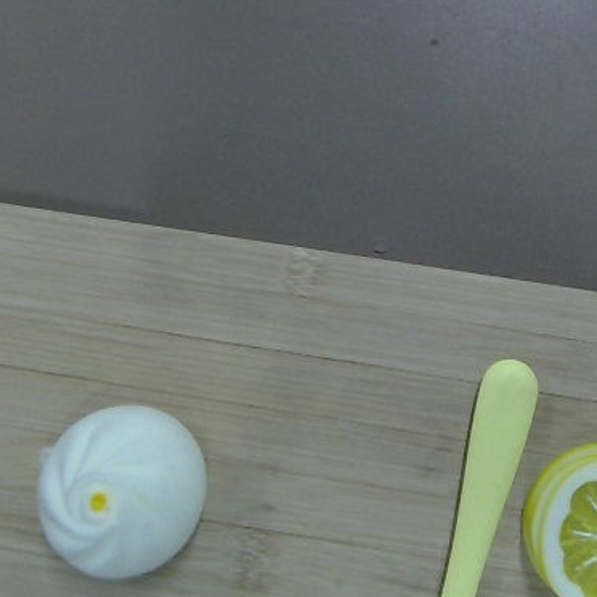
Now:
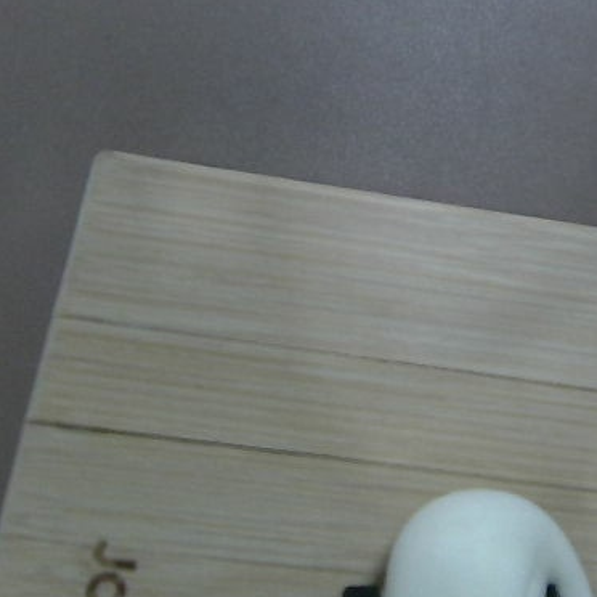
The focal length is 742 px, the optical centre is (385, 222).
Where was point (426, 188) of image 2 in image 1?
[173, 211]
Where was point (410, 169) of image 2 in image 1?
[164, 198]
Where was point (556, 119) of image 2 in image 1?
[268, 160]
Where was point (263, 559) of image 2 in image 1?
[43, 429]
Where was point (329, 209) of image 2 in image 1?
[92, 233]
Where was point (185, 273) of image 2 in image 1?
[7, 273]
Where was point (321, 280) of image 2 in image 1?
[84, 277]
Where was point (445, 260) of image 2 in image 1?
[160, 265]
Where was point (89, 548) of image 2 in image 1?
out of view
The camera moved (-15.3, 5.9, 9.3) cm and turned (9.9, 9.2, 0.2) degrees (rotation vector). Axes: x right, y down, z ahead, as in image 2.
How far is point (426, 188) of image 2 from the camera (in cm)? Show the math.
Same point in image 1: (173, 211)
Lens distortion: small
Without the rotation = (173, 211) rotated by (-9.9, -9.2, -0.2) degrees = (33, 345)
Disparity in x = 33 − 426 = -393 px
Pixels from centre = 33 − 385 = -352 px
Depth = (focal length × move right − pixels from centre × move ahead) / disparity = (742 × (-15.3) − (-352) × 9.3) / (-393) = (-11352.6 − (-3273.6)) / (-393) = -8079 / (-393) = 20.6 cm
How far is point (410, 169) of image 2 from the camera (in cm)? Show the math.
Same point in image 1: (164, 198)
Lens distortion: small
Without the rotation = (164, 198) rotated by (-9.9, -9.2, -0.2) degrees = (23, 331)
Disparity in x = 23 − 410 = -387 px
Pixels from centre = 23 − 385 = -362 px
Depth = (focal length × move right − pixels from centre × move ahead) / disparity = (742 × (-15.3) − (-362) × 9.3) / (-387) = (-11352.6 − (-3366.6)) / (-387) = -7986 / (-387) = 20.6 cm
